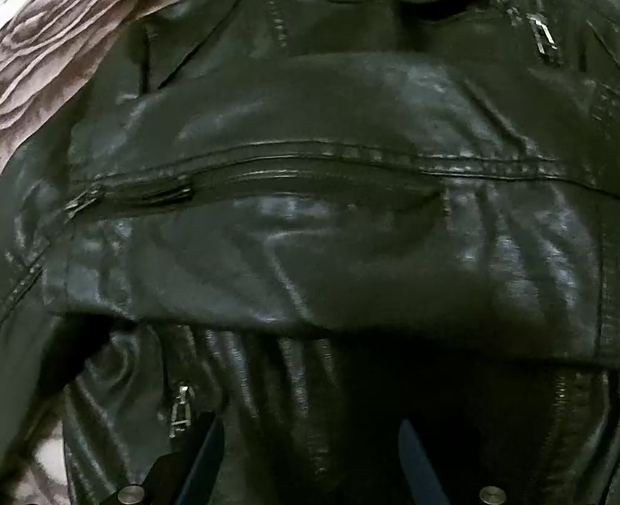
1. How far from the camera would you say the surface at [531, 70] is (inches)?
About 5.4 inches.
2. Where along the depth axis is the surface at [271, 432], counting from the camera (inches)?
About 6.0 inches.
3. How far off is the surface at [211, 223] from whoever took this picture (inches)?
About 6.1 inches.
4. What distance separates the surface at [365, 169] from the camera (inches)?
About 5.6 inches.
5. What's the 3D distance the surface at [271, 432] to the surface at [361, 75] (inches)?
About 6.3 inches.
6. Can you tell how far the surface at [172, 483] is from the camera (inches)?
About 2.8 inches.
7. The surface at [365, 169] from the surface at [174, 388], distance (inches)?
About 5.3 inches.
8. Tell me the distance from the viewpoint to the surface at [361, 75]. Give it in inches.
About 5.9 inches.
